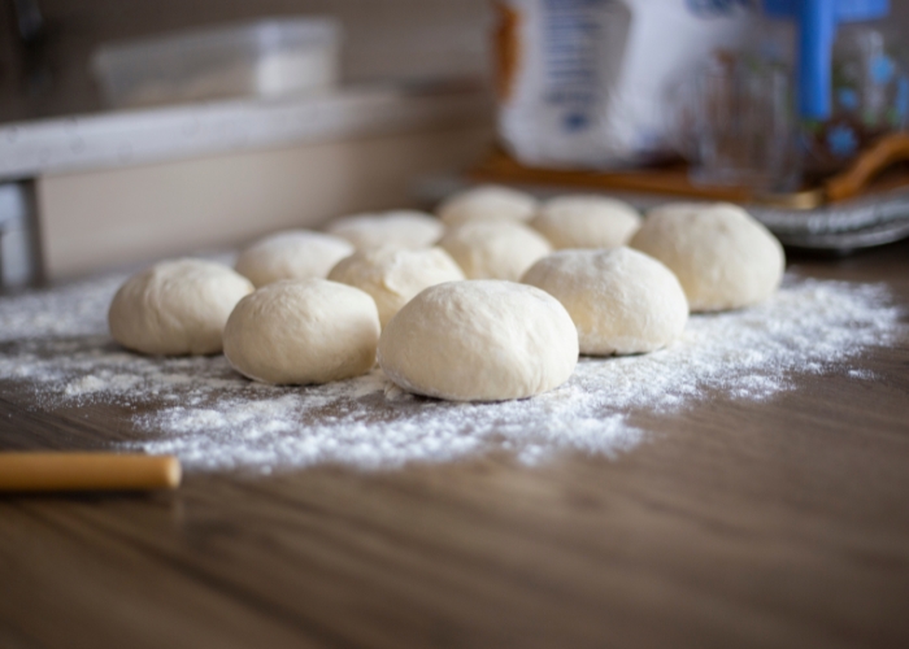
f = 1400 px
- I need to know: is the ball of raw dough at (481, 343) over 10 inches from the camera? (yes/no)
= Yes
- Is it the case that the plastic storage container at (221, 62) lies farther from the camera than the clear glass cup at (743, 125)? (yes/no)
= Yes
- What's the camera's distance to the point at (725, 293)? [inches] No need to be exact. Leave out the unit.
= 28
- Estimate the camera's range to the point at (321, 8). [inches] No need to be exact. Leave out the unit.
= 51
